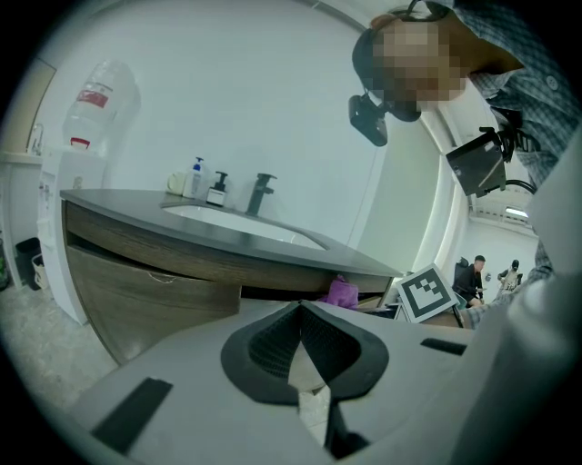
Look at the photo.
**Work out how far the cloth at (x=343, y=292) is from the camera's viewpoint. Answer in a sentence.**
From the lens, the cloth at (x=343, y=292) is about 226 mm away.

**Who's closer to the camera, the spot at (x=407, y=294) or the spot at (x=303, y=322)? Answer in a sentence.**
Between the spot at (x=407, y=294) and the spot at (x=303, y=322), the one that comes first in depth is the spot at (x=303, y=322).

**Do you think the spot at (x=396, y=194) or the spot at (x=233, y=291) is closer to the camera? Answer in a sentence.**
Measured from the camera, the closer of the spot at (x=396, y=194) and the spot at (x=233, y=291) is the spot at (x=233, y=291).

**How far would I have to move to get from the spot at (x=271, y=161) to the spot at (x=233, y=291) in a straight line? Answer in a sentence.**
distance from the spot at (x=271, y=161) to the spot at (x=233, y=291) is roughly 588 mm

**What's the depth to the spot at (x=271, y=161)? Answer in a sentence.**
Relative to the camera, the spot at (x=271, y=161) sits at a depth of 599 mm.

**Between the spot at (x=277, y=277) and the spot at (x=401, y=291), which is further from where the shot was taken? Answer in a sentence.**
Checking the spot at (x=401, y=291) against the spot at (x=277, y=277), the farther from the camera turns out to be the spot at (x=277, y=277).

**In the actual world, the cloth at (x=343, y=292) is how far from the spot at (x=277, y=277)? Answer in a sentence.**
Going straight from the cloth at (x=343, y=292) to the spot at (x=277, y=277) covers 120 mm.

